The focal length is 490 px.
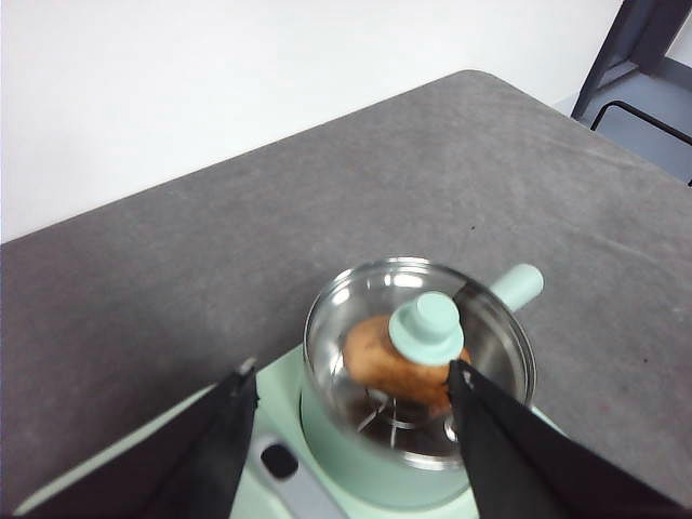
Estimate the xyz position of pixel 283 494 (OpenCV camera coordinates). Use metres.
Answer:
(-0.040, 0.135, 0.284)

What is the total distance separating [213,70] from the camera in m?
0.567

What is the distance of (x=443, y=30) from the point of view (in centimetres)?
80.7

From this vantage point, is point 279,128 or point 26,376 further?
point 279,128

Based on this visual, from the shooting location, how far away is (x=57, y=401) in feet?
1.375

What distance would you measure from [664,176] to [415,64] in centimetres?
43.0

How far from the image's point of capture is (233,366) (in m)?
0.462

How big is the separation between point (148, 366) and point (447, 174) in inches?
18.23

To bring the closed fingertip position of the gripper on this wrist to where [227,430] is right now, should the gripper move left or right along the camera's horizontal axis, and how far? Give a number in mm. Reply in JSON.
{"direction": "left", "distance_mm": 26}

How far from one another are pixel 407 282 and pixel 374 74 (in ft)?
1.604

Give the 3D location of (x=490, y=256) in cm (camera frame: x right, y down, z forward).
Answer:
(16.8, -0.4, 60.5)

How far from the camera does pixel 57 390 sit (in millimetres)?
426

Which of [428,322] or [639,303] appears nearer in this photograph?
[428,322]

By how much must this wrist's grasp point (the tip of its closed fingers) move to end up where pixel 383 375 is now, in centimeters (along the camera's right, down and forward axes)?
(1.9, 4.9, 20.9)

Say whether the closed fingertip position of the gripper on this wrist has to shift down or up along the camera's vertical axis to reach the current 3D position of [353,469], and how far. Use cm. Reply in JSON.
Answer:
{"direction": "down", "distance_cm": 10.6}

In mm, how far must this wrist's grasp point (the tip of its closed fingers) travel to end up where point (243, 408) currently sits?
29

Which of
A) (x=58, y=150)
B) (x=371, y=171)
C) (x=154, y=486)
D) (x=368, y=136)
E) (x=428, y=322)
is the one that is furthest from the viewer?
(x=368, y=136)

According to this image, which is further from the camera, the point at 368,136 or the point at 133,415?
the point at 368,136

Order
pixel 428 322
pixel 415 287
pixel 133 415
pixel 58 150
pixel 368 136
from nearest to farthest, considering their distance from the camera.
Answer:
pixel 428 322 < pixel 415 287 < pixel 133 415 < pixel 58 150 < pixel 368 136

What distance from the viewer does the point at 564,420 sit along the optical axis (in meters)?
0.472

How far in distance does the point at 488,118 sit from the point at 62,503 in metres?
0.839

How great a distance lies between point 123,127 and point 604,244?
1.973 ft

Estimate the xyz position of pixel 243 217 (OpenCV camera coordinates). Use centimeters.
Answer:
(-13.3, -5.1, 59.2)

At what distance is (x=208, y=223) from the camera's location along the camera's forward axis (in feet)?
1.898

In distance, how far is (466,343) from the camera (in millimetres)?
358

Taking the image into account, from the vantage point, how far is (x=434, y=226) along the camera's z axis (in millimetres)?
628

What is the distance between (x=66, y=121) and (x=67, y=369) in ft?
0.796
